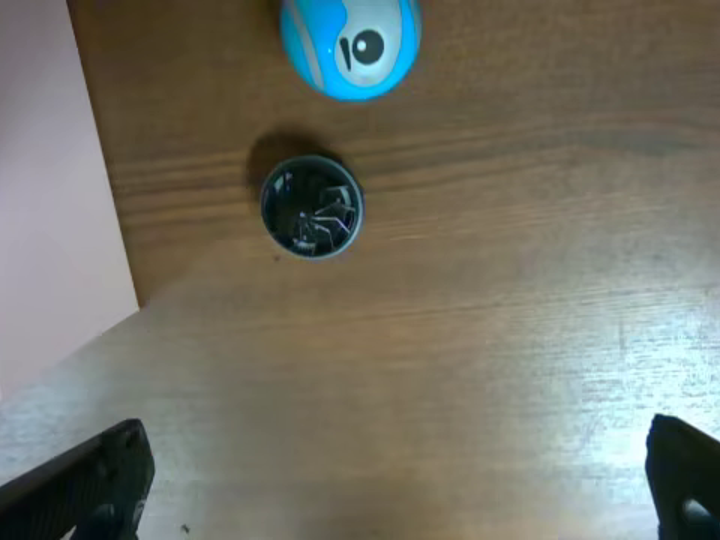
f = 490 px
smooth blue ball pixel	[350, 42]
